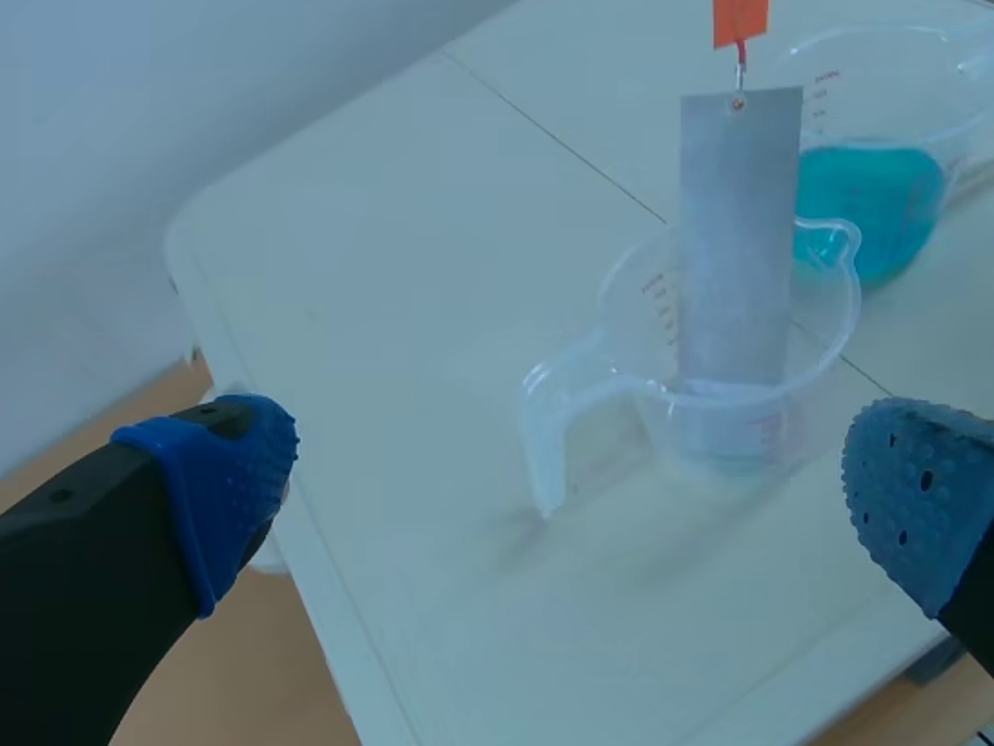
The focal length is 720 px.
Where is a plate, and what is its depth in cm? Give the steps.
Position in the image: (740, 253)
Edges: (731, 384), (742, 84)
Apparent size = √((742 - 731)² + (384 - 84)²) = 300 px
Physical size ≈ 12.2 cm
Depth = focal length × physical size / apparent size = 720 × 12.2 / 300 = 29.3 cm
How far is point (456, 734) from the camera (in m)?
0.295
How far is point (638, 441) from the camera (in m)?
0.348
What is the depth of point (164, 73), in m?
0.645
